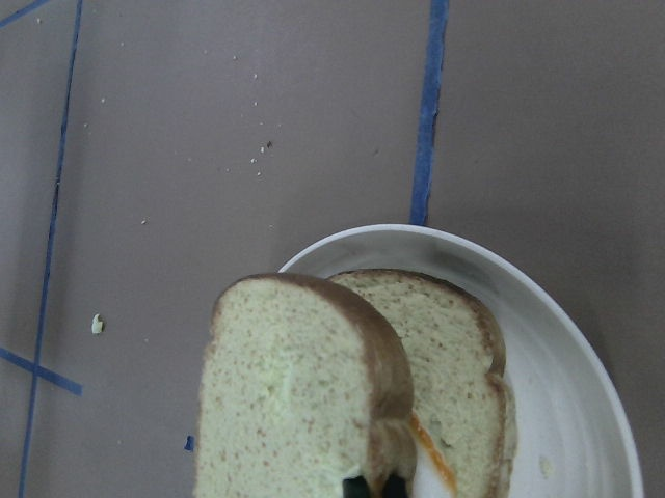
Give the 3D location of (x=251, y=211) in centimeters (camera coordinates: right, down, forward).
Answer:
(-5.3, -2.4, 31.3)

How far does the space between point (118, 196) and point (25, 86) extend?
0.28m

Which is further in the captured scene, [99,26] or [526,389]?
[99,26]

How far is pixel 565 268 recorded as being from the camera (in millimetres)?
199

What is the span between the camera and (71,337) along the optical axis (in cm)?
43.8

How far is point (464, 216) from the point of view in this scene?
0.746ft

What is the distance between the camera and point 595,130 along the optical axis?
0.20m

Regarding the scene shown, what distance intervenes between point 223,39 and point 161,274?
0.18 m

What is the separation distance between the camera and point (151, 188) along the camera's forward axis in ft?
1.25

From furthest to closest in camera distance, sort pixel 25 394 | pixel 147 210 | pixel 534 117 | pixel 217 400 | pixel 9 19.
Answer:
pixel 9 19, pixel 25 394, pixel 147 210, pixel 534 117, pixel 217 400

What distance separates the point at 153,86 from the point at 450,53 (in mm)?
258

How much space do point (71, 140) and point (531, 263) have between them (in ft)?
1.46

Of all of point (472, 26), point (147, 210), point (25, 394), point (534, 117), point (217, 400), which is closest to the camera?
point (217, 400)

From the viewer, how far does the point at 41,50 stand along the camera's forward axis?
545 mm

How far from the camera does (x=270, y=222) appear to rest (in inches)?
11.88

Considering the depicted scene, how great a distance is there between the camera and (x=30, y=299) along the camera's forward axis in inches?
19.58

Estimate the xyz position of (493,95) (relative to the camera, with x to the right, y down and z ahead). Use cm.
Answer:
(7.4, -7.1, 22.4)

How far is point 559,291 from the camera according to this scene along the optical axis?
0.20 m

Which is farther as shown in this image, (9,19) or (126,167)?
(9,19)

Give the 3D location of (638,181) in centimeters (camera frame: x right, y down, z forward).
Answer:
(11.9, -2.6, 18.7)

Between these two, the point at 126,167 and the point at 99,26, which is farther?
the point at 99,26

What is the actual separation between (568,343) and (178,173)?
291 mm

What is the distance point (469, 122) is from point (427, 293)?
0.285 ft
